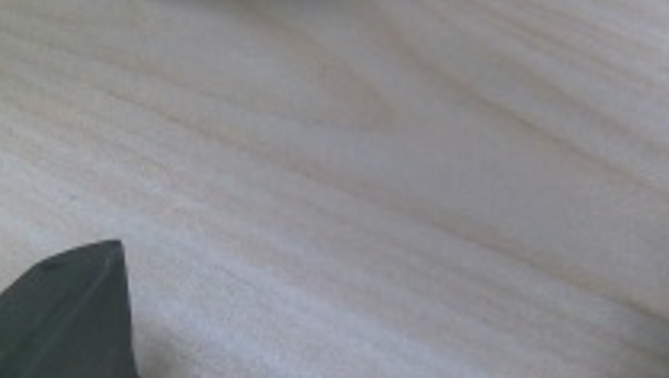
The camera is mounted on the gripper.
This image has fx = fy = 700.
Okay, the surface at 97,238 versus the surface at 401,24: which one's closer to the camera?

The surface at 97,238

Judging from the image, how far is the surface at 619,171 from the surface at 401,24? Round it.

~0.05 meters

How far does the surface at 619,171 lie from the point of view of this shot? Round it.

~0.12 meters

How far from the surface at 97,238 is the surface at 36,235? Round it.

~0.01 meters

